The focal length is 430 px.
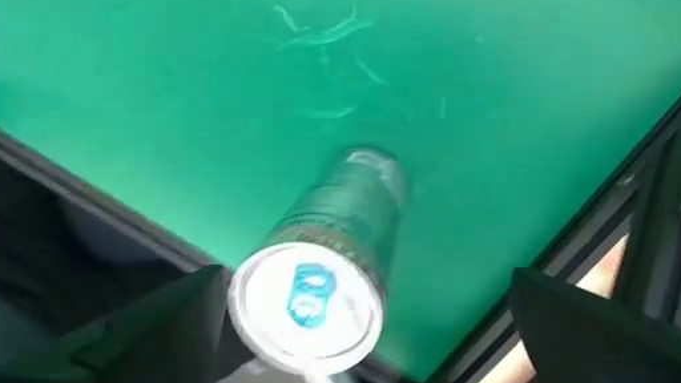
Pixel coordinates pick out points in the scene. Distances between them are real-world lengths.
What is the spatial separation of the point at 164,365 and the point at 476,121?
213 millimetres

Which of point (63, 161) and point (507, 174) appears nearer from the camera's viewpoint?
point (507, 174)

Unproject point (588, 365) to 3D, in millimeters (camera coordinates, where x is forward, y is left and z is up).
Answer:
(78, -46, -32)

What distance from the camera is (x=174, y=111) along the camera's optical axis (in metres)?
0.280

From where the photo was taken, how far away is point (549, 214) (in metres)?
0.253

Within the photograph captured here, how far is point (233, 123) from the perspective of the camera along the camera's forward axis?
27.5 centimetres

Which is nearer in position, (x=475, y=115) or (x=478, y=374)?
(x=475, y=115)

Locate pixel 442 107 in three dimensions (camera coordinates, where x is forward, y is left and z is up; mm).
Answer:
(245, -57, 47)

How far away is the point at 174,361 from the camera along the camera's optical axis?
3.00 inches

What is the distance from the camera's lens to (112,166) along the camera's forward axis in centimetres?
30.5

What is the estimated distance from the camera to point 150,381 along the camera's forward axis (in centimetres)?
6.9

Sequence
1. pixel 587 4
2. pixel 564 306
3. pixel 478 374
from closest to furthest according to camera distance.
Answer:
1. pixel 564 306
2. pixel 587 4
3. pixel 478 374

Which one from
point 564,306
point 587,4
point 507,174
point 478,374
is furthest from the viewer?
point 478,374

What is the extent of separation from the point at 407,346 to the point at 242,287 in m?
0.187

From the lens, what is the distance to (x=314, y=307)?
0.157 m

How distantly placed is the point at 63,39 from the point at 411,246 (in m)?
0.263

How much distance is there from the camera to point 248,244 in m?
0.305

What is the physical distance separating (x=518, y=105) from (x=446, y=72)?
0.139ft

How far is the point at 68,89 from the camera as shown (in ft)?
0.953

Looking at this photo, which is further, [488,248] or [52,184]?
[52,184]

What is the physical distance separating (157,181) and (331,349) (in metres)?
0.202

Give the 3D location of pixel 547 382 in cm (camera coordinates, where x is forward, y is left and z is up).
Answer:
(9.0, -4.4, -4.1)

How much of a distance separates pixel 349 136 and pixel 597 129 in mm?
134
